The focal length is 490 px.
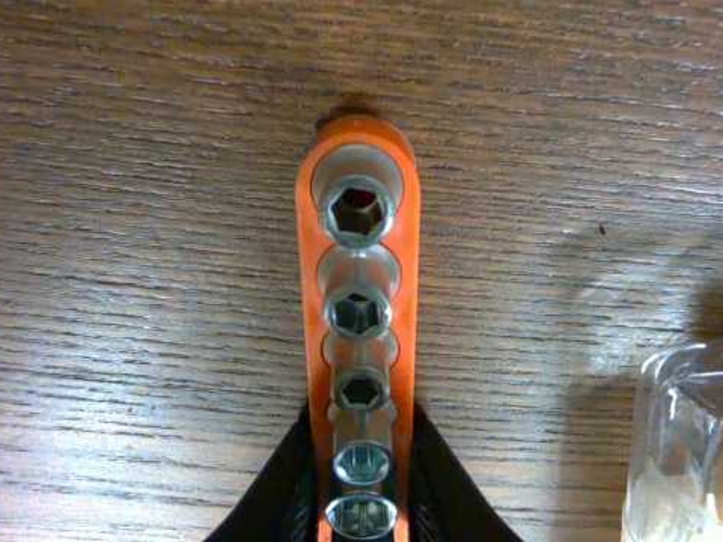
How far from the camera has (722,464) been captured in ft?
0.236

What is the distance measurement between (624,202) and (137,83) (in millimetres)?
73

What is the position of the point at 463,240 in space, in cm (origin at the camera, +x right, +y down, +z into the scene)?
(1.6, -0.5, 7.7)

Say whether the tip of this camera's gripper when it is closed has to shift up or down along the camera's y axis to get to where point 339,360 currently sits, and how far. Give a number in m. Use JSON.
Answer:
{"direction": "up", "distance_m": 0.020}

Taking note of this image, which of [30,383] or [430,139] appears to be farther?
[30,383]

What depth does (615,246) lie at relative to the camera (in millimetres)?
77

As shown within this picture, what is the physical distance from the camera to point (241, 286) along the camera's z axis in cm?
8.3

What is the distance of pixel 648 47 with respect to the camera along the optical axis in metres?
0.064

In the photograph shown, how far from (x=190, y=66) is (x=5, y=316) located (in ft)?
0.187

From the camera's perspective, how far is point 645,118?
2.68 inches

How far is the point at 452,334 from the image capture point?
86mm

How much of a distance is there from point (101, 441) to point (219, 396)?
29mm

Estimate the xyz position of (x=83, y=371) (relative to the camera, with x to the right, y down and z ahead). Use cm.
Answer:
(-5.2, 1.9, 9.2)

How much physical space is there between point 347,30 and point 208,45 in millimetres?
19

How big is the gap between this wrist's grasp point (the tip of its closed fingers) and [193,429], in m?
0.034

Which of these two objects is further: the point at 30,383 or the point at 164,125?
the point at 30,383

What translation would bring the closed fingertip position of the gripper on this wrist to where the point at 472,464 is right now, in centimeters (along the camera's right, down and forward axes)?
(2.2, 0.6, 0.5)

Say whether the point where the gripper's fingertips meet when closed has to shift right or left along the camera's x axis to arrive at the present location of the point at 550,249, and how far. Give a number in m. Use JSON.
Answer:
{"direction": "right", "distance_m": 0.030}

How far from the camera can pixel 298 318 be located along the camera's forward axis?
0.279 ft

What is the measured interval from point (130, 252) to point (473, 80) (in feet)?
0.195

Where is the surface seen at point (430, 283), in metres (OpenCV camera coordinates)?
(0.011, 0.002, 0.081)

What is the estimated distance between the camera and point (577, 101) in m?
0.067

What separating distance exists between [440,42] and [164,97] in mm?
39

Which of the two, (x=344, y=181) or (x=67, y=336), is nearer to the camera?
(x=344, y=181)

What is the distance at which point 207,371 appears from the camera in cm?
9.1
